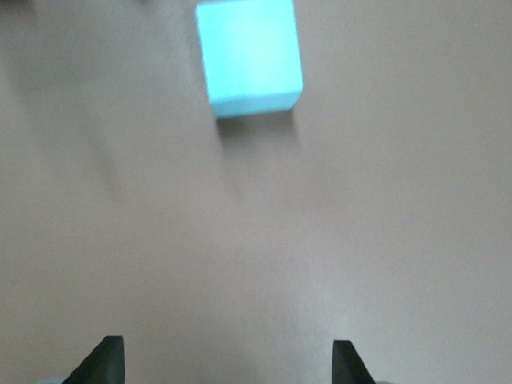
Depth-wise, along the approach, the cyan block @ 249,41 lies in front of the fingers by 0.07 meters.
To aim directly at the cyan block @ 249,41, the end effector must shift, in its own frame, up.
